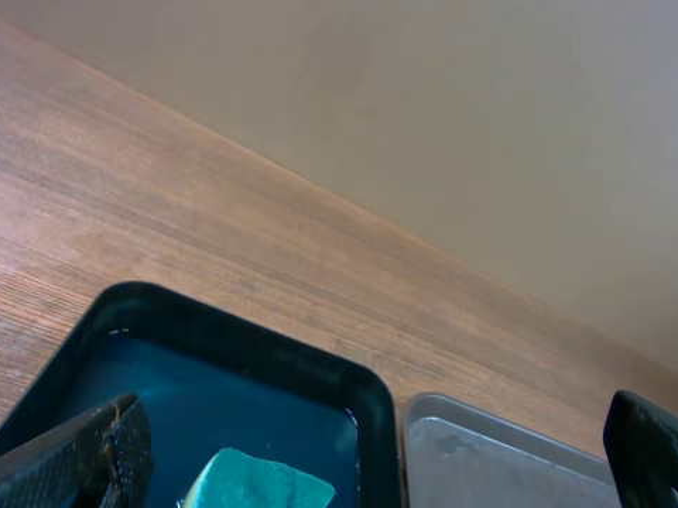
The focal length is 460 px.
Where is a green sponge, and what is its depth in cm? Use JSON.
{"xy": [240, 481], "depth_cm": 21.3}
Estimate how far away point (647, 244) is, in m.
0.670
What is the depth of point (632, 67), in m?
0.535
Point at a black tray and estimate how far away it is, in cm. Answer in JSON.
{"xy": [240, 388], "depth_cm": 29.3}
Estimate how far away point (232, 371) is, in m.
0.298
